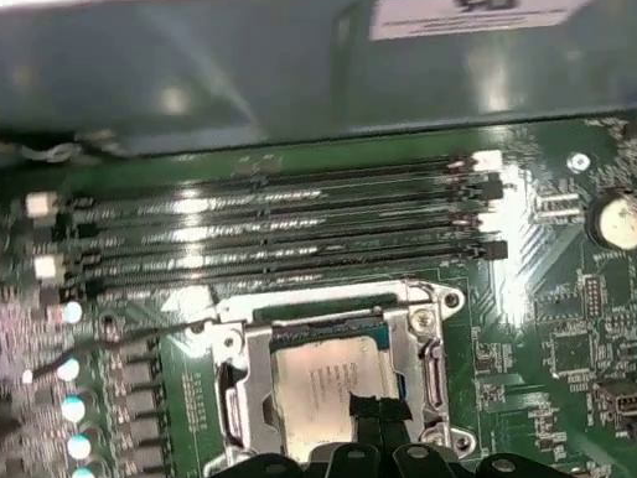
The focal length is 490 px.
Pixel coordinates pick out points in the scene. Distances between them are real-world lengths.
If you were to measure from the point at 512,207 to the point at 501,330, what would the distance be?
47 mm

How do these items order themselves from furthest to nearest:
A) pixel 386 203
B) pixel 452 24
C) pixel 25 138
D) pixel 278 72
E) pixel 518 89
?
pixel 386 203 → pixel 25 138 → pixel 518 89 → pixel 278 72 → pixel 452 24

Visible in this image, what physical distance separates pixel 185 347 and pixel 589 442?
16.1 centimetres

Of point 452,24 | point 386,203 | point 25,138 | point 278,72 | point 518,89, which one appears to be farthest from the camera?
point 386,203

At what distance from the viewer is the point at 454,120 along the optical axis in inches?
6.76

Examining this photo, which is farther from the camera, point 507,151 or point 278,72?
point 507,151

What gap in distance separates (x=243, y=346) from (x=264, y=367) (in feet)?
0.036

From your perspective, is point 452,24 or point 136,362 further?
point 136,362

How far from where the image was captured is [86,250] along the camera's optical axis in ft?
0.574

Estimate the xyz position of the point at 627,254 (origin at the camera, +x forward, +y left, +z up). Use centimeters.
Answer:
(18.2, -11.9, -0.6)

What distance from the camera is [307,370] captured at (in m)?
0.177

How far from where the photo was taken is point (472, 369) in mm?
185

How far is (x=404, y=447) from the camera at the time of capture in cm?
11.8

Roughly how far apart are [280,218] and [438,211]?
0.188 ft

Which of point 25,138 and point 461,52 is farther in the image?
point 25,138

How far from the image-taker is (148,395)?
180 millimetres

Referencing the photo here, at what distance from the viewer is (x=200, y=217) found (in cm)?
18.0

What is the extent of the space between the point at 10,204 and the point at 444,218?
0.157 meters

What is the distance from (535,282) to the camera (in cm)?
18.3

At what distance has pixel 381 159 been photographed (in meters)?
0.178

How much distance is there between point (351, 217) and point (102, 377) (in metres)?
0.110

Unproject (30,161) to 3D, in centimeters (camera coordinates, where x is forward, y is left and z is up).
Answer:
(17.4, 10.0, 2.7)

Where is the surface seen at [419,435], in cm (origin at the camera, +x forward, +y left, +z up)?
(18.0, -3.7, -7.3)
